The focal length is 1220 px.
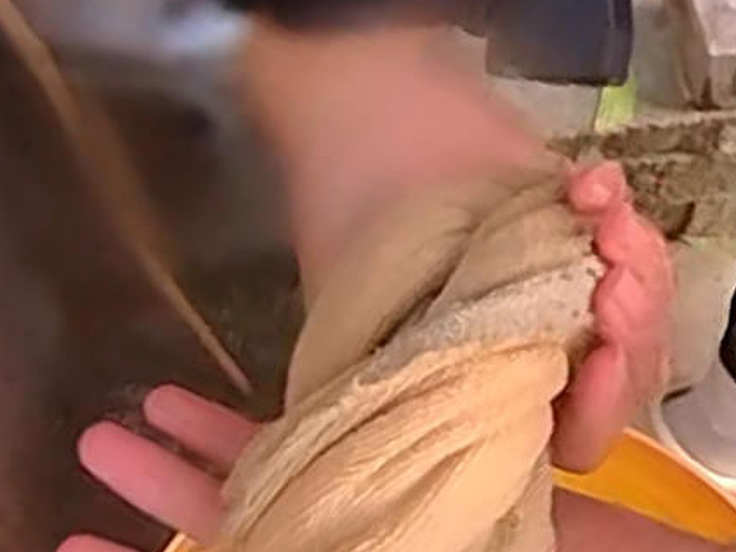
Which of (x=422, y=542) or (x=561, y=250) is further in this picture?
(x=561, y=250)

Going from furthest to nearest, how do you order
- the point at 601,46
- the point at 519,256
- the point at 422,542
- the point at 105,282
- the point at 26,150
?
the point at 105,282 > the point at 26,150 > the point at 601,46 > the point at 519,256 > the point at 422,542

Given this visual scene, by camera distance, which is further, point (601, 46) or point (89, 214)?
point (89, 214)

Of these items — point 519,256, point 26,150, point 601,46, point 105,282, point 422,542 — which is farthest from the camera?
point 105,282

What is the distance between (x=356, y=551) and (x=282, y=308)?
2.320 ft

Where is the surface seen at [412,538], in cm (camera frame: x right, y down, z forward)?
(0.8, 5.0, 23.2)

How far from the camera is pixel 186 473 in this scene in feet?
0.951

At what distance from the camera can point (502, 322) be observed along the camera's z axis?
0.791 ft

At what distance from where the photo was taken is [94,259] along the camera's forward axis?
0.900m

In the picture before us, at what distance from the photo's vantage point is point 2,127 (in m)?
0.782

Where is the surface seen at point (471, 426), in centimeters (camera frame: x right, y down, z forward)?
(2.0, 2.9, 23.7)

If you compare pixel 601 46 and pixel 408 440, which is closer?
pixel 408 440

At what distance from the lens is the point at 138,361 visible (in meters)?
0.920

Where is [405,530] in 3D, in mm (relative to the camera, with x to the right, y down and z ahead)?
(7, 49, 232)

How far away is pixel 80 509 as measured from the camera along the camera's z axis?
80.8cm

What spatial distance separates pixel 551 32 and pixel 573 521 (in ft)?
0.380

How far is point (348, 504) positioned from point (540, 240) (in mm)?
71

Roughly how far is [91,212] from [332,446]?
26.84 inches

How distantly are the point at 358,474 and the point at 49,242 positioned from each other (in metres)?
0.671

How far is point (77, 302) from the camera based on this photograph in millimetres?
893

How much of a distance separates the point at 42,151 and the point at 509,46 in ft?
1.954

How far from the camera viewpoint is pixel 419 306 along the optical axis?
265 mm

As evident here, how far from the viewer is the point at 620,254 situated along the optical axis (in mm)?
265
